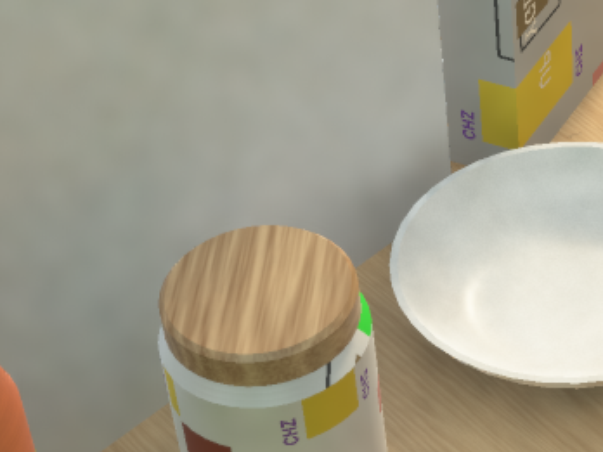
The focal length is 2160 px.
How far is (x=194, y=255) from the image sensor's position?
2.416 ft

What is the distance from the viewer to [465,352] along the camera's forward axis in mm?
810

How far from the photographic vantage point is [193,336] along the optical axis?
0.706m

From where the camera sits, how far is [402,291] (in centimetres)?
82.1

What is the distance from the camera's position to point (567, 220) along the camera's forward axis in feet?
2.861

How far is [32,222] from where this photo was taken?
28.88 inches

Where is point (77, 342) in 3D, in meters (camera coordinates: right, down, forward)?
(-0.081, 0.042, 0.776)

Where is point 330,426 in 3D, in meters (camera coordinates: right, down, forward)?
(0.010, 0.067, 0.721)

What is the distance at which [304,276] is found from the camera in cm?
72.2

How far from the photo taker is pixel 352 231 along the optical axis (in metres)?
0.862

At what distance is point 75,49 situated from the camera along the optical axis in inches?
28.06

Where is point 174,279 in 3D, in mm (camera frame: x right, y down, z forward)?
(-43, 18, 728)
